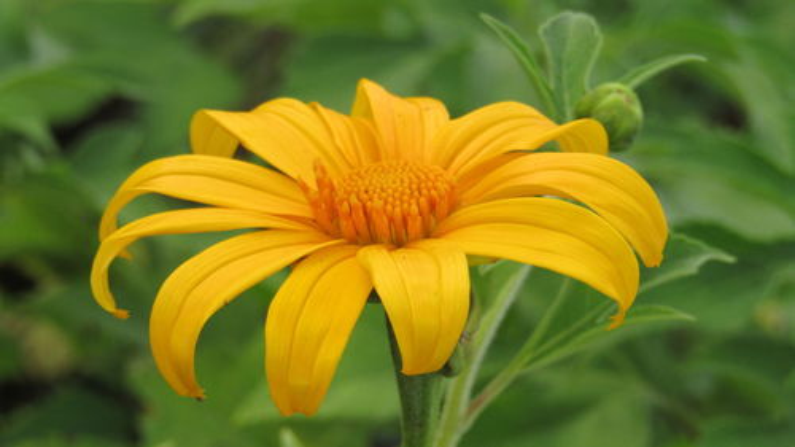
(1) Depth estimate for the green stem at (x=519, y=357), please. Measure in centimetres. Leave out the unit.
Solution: 34.4
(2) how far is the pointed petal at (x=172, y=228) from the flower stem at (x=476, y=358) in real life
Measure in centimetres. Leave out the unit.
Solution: 6.7
